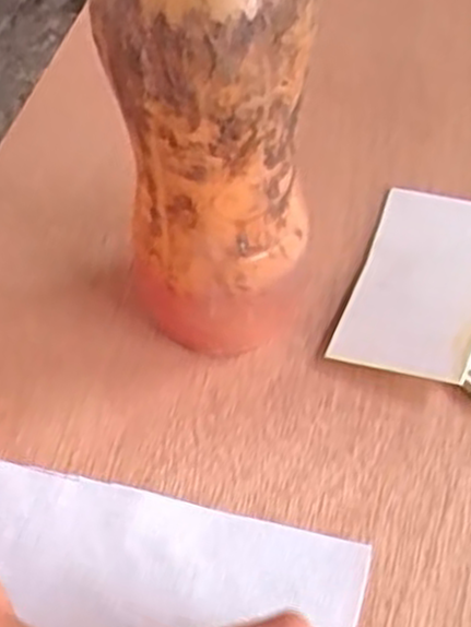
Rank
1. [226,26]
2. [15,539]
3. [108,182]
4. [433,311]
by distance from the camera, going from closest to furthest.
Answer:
[226,26]
[15,539]
[433,311]
[108,182]

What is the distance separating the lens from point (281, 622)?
0.225m

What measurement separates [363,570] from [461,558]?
0.032 m

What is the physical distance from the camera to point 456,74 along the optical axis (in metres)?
0.404

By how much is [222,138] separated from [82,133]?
0.583ft

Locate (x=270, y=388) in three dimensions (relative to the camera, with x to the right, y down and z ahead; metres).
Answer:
(0.013, 0.027, 0.314)

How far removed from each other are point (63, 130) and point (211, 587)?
0.228 meters

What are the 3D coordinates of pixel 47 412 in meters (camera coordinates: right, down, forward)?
(-0.068, 0.036, 0.311)

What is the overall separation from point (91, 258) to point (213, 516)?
12.7 cm

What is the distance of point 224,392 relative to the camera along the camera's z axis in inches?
12.28

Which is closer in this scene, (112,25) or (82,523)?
(112,25)

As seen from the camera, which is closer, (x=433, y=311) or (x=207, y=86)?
(x=207, y=86)

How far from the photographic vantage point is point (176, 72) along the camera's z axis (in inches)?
8.82

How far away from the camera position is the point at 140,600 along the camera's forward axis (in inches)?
10.37

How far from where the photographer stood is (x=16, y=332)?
0.332m

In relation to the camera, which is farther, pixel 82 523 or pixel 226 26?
pixel 82 523

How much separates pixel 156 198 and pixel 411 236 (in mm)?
125

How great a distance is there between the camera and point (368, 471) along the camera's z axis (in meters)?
0.291

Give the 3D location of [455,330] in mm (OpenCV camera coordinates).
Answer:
(79, 7, 314)

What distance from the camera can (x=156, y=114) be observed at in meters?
0.237

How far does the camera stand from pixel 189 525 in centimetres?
27.8

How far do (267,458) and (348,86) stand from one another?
0.196 meters

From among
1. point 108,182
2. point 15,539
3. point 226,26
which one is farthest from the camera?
point 108,182
